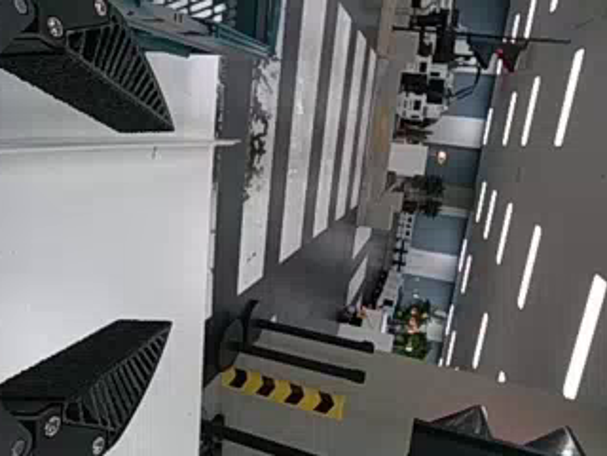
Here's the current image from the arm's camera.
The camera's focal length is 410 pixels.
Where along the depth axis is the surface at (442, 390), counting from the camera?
The image puts the surface at (442, 390) at a depth of 8.8 ft.
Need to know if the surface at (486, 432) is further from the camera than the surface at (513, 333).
No.
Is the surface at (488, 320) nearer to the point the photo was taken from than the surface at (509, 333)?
No.
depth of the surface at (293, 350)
The surface at (293, 350) lies at roughly 10.2 ft from the camera.
